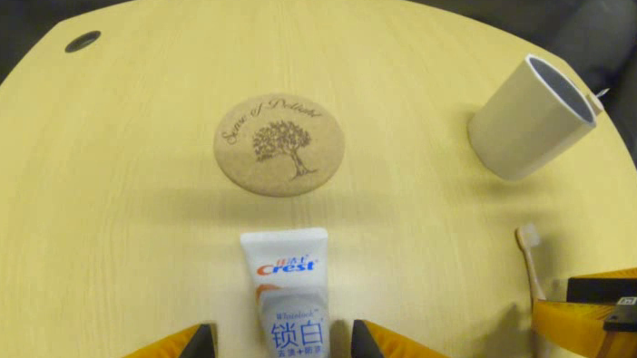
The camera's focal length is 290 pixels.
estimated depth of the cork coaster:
8.3 inches
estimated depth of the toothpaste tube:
6.5 inches
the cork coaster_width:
3.9 inches
